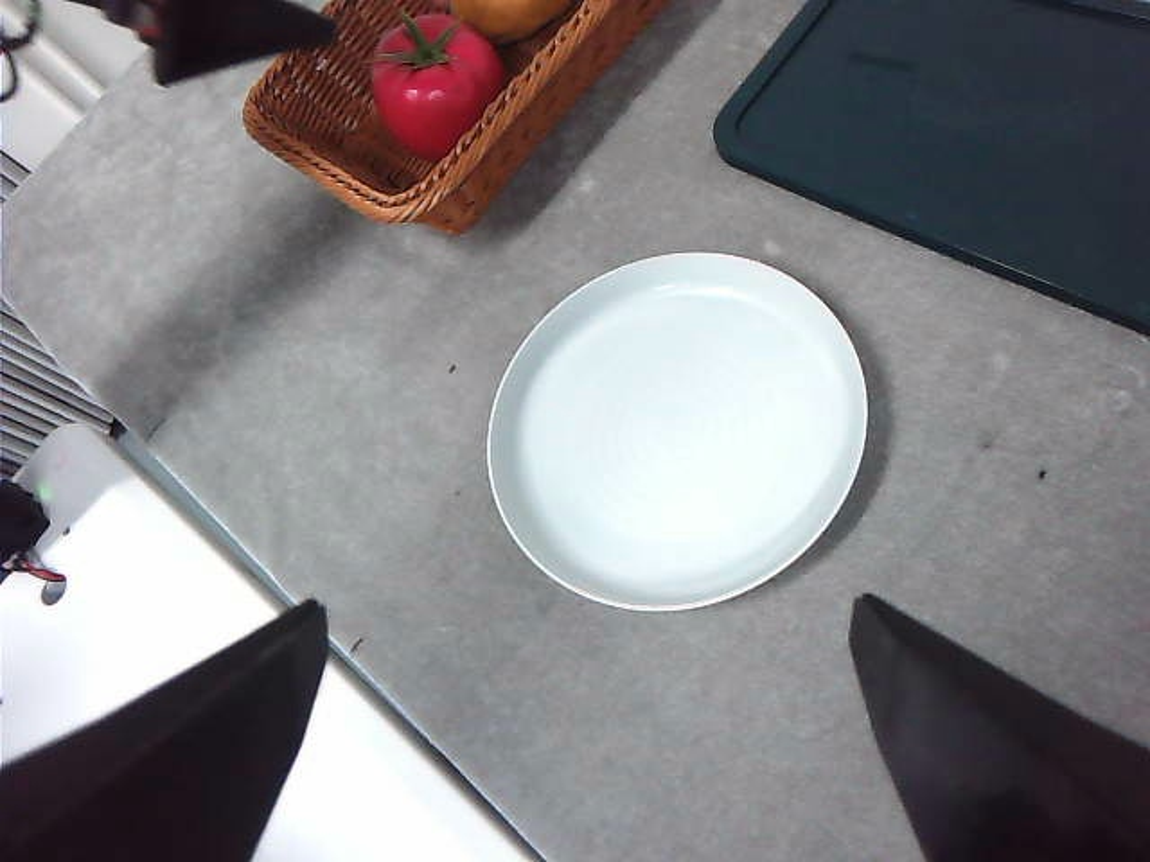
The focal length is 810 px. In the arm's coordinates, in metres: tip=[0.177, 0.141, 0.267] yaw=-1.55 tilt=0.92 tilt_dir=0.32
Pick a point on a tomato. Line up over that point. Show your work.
Tomato: at (437, 72)
Going straight down, the gripper lands at: (806, 773)
Error right in the picture: about -0.150 m
Error up in the picture: about 0.364 m
Picture right, in the arm's axes = (cos(yaw), sin(yaw)) = (cos(-1.55), sin(-1.55)) = (0.021, -1.000)
Picture up, in the arm's axes = (-sin(yaw), cos(yaw)) = (1.000, 0.021)
Move = error right * picture right + error up * picture up = -0.150 * (0.021, -1.000) + 0.364 * (1.000, 0.021) = (0.361, 0.158) m
Goal = tip + move = (0.177, 0.141) + (0.361, 0.158) = (0.538, 0.299) m
Distance to move = sqrt(0.361^2 + 0.158^2) = 0.394 m
Lined up before the move (within 0.02 m)? 0.394 >= 0.02, so no
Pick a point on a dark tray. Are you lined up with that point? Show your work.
Dark tray: at (976, 126)
Going straight down, the gripper lands at: (806, 773)
Error right in the picture: about 0.120 m
Error up in the picture: about 0.293 m
Picture right, in the arm's axes = (cos(yaw), sin(yaw)) = (cos(-1.55), sin(-1.55)) = (0.021, -1.000)
Picture up, in the arm's axes = (-sin(yaw), cos(yaw)) = (1.000, 0.021)
Move = error right * picture right + error up * picture up = 0.120 * (0.021, -1.000) + 0.293 * (1.000, 0.021) = (0.296, -0.114) m
Goal = tip + move = (0.177, 0.141) + (0.296, -0.114) = (0.473, 0.027) m
Distance to move = sqrt(0.296^2 + (-0.114)^2) = 0.317 m
Lined up (within 0.02 m)? 0.317 >= 0.02, so no
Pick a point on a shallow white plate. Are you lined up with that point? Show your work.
Shallow white plate: at (676, 435)
Going straight down, the gripper lands at: (806, 773)
Error right in the picture: about -0.042 m
Error up in the picture: about 0.152 m
Picture right, in the arm's axes = (cos(yaw), sin(yaw)) = (cos(-1.55), sin(-1.55)) = (0.021, -1.000)
Picture up, in the arm's axes = (-sin(yaw), cos(yaw)) = (1.000, 0.021)
Move = error right * picture right + error up * picture up = -0.042 * (0.021, -1.000) + 0.152 * (1.000, 0.021) = (0.151, 0.045) m
Goal = tip + move = (0.177, 0.141) + (0.151, 0.045) = (0.328, 0.186) m
Distance to move = sqrt(0.151^2 + 0.045^2) = 0.158 m
Lined up (within 0.02 m)? 0.158 >= 0.02, so no
